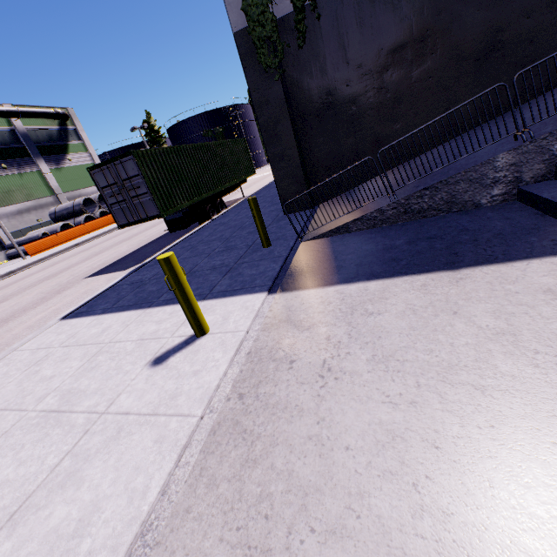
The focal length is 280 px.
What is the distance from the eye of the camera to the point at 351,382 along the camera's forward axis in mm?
2453

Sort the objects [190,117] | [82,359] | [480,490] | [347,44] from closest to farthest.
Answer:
[480,490]
[82,359]
[347,44]
[190,117]

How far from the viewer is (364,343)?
9.33 feet

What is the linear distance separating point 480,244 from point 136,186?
10.6 m

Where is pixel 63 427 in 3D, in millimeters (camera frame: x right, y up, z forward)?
(-2287, -1585, 2957)

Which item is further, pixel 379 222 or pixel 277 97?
pixel 277 97

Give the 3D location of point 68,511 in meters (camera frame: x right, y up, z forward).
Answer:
(-1.58, -1.75, 2.10)

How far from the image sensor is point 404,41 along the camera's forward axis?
6918 mm

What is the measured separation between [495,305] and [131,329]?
16.5ft

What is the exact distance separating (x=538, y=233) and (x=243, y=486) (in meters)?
4.65

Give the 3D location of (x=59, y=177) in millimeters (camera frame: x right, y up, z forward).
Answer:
(-27753, 12856, 35312)

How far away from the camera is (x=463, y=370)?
2242mm

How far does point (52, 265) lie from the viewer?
16.6 meters

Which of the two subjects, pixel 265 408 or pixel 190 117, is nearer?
pixel 265 408

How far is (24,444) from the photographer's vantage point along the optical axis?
2898 mm

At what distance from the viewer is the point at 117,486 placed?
2.16 metres

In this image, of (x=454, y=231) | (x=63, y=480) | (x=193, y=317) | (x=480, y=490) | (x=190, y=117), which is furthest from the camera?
(x=190, y=117)

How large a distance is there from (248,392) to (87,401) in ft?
6.67

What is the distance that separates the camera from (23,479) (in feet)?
8.14

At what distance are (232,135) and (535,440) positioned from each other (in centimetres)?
6088

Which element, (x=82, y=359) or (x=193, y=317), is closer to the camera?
(x=193, y=317)

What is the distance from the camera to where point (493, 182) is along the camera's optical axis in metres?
4.91

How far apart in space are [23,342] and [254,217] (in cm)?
528
